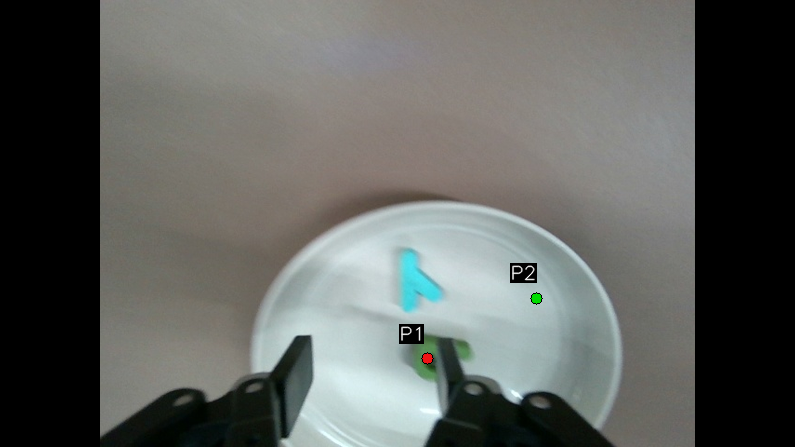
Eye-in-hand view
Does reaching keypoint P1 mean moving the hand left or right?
Right, that's it.
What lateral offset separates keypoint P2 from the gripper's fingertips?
0.088 m to the right.
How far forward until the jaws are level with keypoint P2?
Still 0.038 m.
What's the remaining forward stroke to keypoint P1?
Approximately 0.045 m.
